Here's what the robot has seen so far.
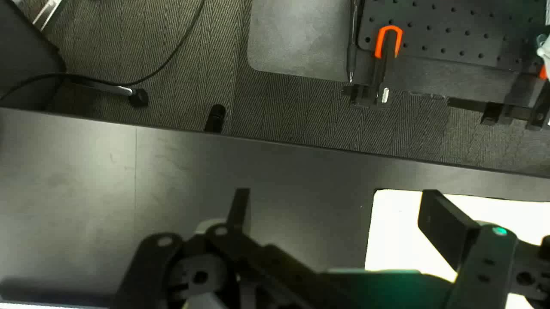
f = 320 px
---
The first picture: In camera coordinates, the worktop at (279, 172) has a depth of 20 in.
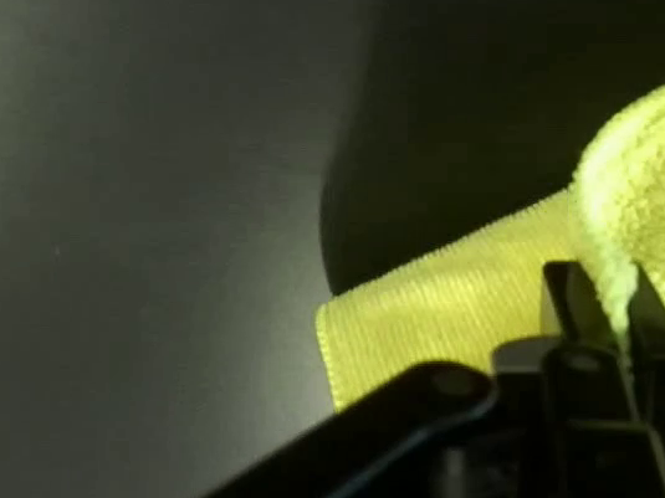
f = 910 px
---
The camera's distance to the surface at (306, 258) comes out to 10 in.
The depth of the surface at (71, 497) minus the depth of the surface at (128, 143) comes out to 3 in.
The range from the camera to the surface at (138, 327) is 11 in.
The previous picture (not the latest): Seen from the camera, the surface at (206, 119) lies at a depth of 50 in.
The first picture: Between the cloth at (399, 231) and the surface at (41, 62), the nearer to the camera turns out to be the cloth at (399, 231).
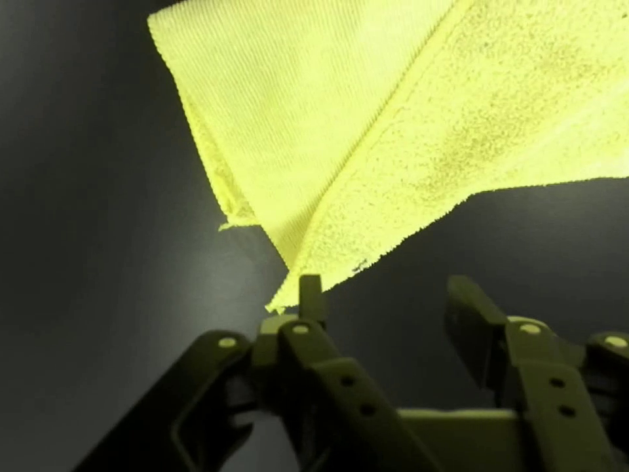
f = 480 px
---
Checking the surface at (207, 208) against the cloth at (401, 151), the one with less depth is the cloth at (401, 151).
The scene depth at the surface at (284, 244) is 9 in.
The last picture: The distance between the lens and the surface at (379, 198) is 9 in.
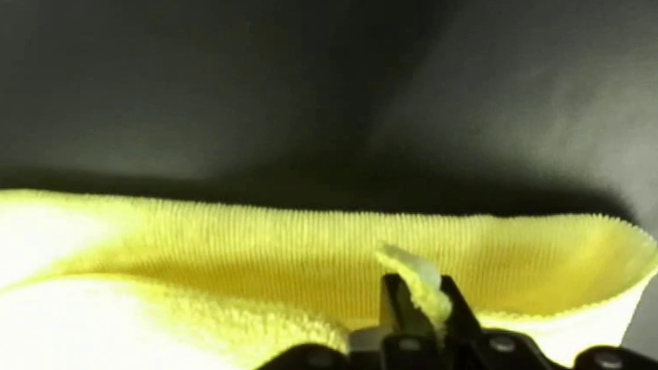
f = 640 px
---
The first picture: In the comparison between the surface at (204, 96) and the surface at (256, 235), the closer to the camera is the surface at (256, 235).
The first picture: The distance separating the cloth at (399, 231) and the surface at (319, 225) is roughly 5 in.
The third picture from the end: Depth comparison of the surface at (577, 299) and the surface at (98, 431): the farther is the surface at (98, 431).
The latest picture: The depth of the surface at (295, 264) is 8 in.
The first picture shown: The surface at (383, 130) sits 51 in from the camera.
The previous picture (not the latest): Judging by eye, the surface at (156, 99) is 9 in from the camera.
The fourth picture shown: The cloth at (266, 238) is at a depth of 8 in.
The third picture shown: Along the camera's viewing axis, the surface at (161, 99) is 9 in out.
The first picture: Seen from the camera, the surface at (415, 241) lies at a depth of 21 in.
